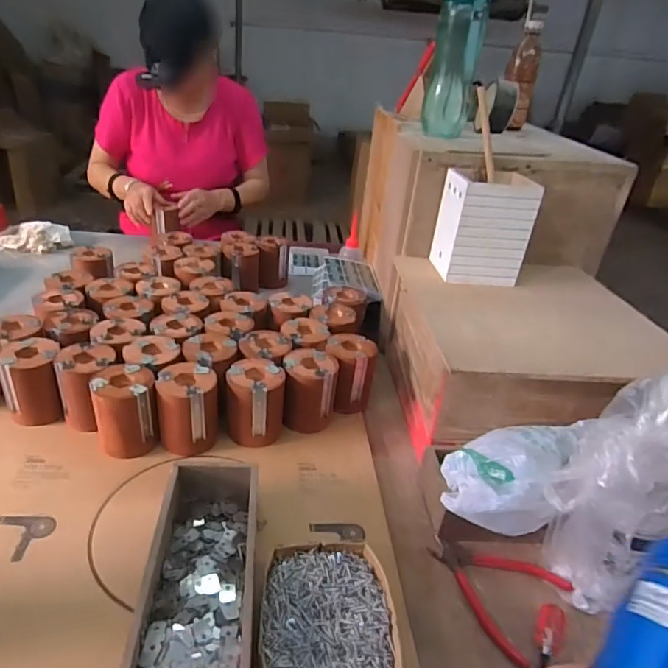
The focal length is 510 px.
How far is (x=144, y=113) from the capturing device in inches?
53.27

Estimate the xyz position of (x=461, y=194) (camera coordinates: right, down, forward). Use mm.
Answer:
(175, -194, 736)

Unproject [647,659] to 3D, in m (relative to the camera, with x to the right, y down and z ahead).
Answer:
(0.156, 0.164, 0.260)

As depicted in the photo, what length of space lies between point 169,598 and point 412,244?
63.4cm

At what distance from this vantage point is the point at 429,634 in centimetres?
49.6

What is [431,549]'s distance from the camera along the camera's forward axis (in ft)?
1.927

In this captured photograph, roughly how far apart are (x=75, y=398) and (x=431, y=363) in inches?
18.62

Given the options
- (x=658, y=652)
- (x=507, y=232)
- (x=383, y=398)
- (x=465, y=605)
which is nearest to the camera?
(x=658, y=652)

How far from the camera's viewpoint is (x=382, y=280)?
0.980 metres

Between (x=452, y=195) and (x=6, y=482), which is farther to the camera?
(x=452, y=195)

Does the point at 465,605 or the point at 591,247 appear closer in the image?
the point at 465,605

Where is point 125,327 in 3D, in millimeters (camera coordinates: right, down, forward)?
(-318, -9, 746)

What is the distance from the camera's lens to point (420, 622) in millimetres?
504

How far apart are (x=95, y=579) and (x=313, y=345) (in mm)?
420

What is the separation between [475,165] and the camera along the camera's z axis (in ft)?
2.627

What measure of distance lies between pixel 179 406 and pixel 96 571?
205 mm

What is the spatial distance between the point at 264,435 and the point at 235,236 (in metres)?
0.594

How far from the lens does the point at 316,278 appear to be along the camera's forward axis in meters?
1.047

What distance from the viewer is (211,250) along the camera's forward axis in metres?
1.042

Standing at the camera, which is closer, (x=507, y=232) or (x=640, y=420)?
(x=640, y=420)

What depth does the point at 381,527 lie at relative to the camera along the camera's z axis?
23.47 inches

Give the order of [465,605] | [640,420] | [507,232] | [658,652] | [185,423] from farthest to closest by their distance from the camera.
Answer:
1. [507,232]
2. [185,423]
3. [465,605]
4. [640,420]
5. [658,652]

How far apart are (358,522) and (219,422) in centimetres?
23.3
